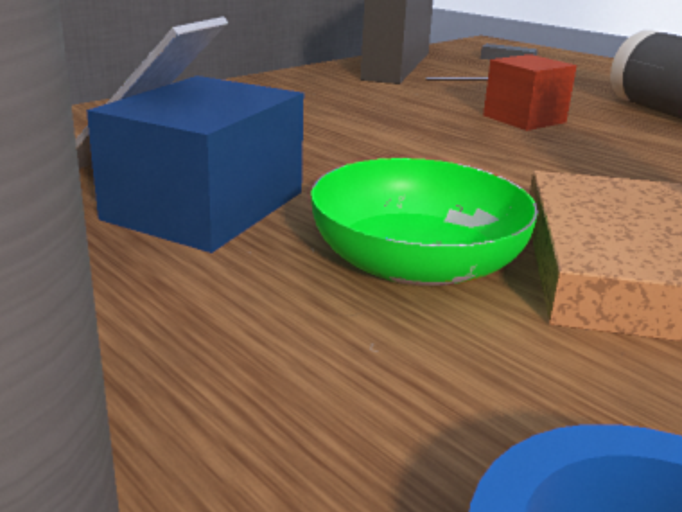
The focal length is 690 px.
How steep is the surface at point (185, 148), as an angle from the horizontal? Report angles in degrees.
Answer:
90
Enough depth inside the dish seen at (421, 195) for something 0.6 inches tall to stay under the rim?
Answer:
yes
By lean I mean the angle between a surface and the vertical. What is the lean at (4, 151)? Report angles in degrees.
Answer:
0
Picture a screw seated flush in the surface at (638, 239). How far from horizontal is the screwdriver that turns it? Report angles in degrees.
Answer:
90
